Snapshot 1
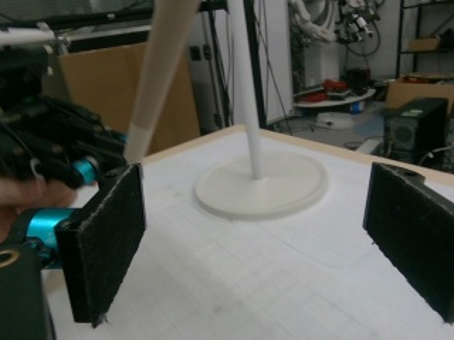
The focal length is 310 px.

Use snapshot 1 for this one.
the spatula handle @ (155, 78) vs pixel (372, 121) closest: spatula handle @ (155, 78)
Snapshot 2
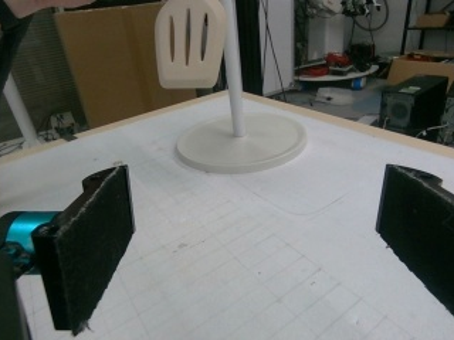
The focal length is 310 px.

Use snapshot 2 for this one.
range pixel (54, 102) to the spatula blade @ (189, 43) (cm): 223
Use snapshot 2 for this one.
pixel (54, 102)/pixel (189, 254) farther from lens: pixel (54, 102)
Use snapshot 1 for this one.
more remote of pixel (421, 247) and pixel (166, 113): pixel (166, 113)
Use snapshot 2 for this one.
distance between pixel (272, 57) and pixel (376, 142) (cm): 205
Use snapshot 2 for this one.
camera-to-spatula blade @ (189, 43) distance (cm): 30
